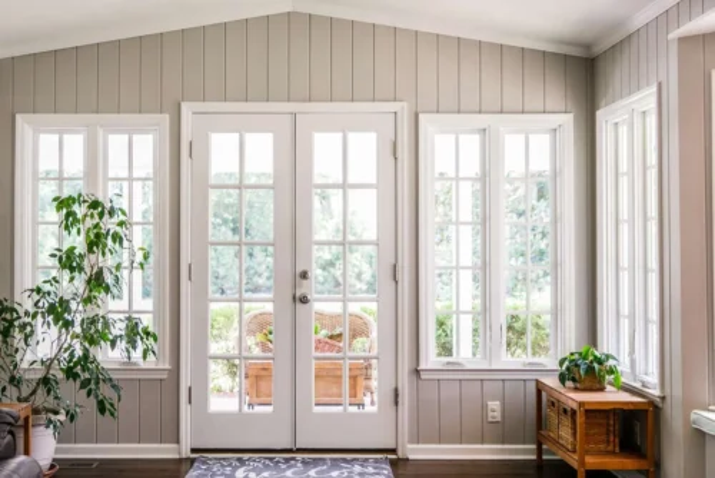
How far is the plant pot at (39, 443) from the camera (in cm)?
383.2
